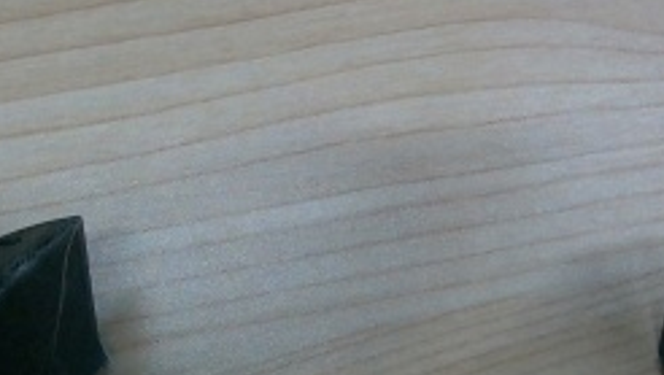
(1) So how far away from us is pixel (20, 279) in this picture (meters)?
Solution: approximately 0.07 m
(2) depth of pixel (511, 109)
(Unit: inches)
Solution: approximately 5 in
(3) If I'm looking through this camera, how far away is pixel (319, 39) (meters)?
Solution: approximately 0.13 m
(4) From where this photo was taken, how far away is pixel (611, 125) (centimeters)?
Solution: approximately 12 cm
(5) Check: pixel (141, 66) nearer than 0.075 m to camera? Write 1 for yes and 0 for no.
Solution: 0
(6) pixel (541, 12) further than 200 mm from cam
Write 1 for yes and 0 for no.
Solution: 0
